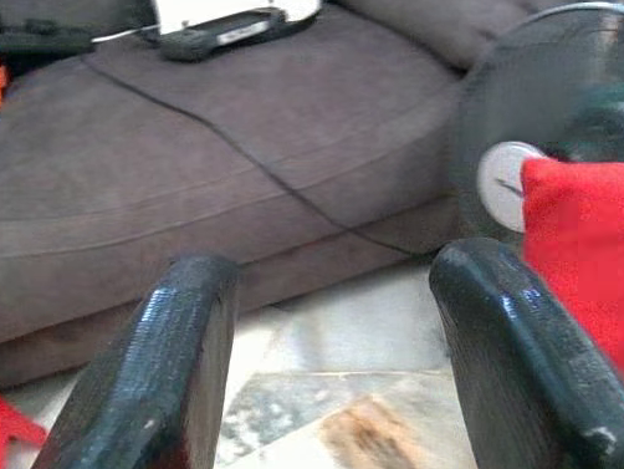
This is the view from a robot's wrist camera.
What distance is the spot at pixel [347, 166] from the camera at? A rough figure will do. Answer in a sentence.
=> The z-distance from the camera to the spot at pixel [347, 166] is 69 cm.
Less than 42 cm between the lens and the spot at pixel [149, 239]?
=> no
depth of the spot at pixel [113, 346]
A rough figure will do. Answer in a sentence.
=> The depth at the spot at pixel [113, 346] is 7 cm.
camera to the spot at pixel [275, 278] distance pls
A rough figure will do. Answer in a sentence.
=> The camera sees the spot at pixel [275, 278] at a depth of 81 cm.
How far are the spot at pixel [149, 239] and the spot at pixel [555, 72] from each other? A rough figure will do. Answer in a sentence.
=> Measured in 3D, the distance from the spot at pixel [149, 239] to the spot at pixel [555, 72] is 50 cm.
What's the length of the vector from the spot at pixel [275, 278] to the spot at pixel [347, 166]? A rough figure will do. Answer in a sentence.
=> The vector from the spot at pixel [275, 278] to the spot at pixel [347, 166] has a length of 23 cm.
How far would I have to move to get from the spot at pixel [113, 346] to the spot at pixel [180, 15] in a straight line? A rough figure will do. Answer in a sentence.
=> The real-world distance between the spot at pixel [113, 346] and the spot at pixel [180, 15] is approximately 86 cm.
